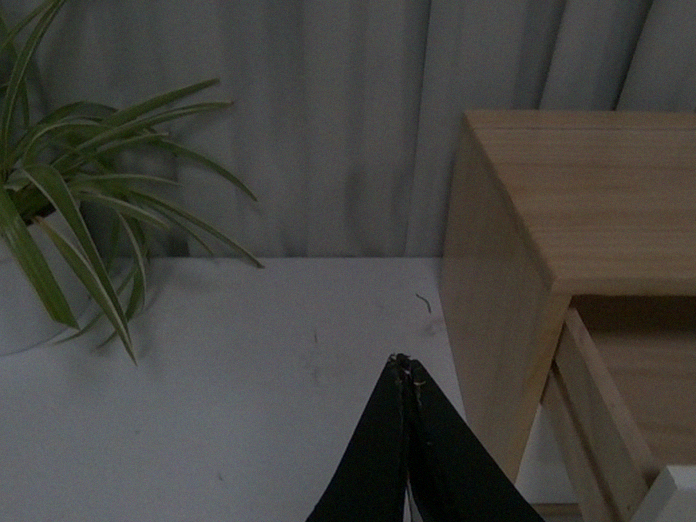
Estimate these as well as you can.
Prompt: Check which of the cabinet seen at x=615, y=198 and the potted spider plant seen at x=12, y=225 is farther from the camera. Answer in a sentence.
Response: Depth comparison of the cabinet seen at x=615, y=198 and the potted spider plant seen at x=12, y=225: the farther is the potted spider plant.

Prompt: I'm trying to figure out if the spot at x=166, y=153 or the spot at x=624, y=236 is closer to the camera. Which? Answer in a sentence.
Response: Between the spot at x=166, y=153 and the spot at x=624, y=236, the one closer to the camera is the spot at x=624, y=236.

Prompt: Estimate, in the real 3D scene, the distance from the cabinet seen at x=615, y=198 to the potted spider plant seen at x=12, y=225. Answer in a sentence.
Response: The Euclidean distance from the cabinet seen at x=615, y=198 to the potted spider plant seen at x=12, y=225 measures 426 mm.

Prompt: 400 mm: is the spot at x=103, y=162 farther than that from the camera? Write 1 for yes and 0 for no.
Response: 1

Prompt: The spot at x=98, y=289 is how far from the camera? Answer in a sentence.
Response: Looking through the camera, the spot at x=98, y=289 is about 422 mm away.

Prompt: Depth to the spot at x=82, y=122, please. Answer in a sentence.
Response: The spot at x=82, y=122 has a depth from the camera of 509 mm.

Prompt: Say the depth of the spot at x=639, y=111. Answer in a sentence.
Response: Seen from the camera, the spot at x=639, y=111 lies at a depth of 494 mm.

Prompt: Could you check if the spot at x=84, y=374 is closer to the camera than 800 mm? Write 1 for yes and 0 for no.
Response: 1

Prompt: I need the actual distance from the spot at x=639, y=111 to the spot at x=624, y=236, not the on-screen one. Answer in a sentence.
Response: As the crow flies, the spot at x=639, y=111 to the spot at x=624, y=236 is 261 mm.

